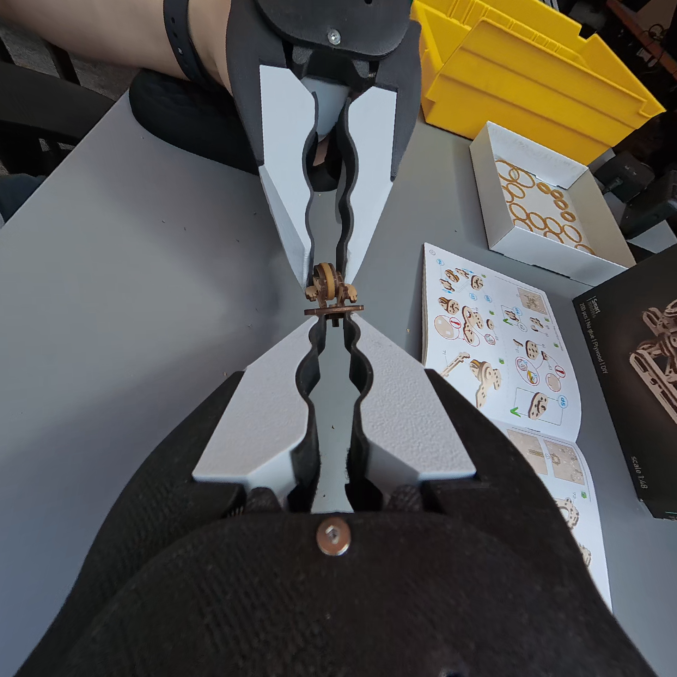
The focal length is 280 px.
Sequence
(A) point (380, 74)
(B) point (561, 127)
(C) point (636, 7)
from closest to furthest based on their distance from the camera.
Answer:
(A) point (380, 74) < (B) point (561, 127) < (C) point (636, 7)

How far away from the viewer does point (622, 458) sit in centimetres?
23.3

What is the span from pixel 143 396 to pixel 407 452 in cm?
14.4

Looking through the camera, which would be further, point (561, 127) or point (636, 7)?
point (636, 7)

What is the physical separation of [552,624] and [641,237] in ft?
1.991

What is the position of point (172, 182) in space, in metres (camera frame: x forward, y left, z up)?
(0.211, 0.124, 0.116)

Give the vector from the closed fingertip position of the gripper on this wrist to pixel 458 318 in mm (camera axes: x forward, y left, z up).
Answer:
(76, -99, 3)

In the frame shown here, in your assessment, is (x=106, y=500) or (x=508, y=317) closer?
(x=106, y=500)

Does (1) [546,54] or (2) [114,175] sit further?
(1) [546,54]

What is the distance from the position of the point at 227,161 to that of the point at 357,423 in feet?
0.814

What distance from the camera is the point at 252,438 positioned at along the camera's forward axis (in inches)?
2.84

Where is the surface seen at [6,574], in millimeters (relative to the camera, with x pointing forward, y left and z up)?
(111, 129, -92)

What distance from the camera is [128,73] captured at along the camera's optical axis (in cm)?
126.8

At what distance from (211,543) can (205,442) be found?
2.7 cm

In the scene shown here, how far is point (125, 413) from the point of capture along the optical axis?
0.144 meters

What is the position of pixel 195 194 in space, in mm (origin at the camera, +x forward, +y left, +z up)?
(213, 107, 108)

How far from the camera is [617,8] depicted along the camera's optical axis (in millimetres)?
1765

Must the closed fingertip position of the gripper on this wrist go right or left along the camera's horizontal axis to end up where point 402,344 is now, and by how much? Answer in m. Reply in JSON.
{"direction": "right", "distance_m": 0.050}

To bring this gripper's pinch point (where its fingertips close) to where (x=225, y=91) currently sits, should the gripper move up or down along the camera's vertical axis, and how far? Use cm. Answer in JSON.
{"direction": "up", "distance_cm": 19.7}

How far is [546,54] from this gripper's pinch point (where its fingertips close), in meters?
0.392

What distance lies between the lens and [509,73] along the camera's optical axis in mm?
316

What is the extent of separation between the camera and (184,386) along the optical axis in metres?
0.157

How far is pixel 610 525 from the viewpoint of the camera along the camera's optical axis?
0.203 meters

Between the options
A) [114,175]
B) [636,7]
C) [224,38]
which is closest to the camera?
[224,38]

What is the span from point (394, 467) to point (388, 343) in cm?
5.1

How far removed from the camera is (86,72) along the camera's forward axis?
1193 millimetres

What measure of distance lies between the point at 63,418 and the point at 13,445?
0.74 inches
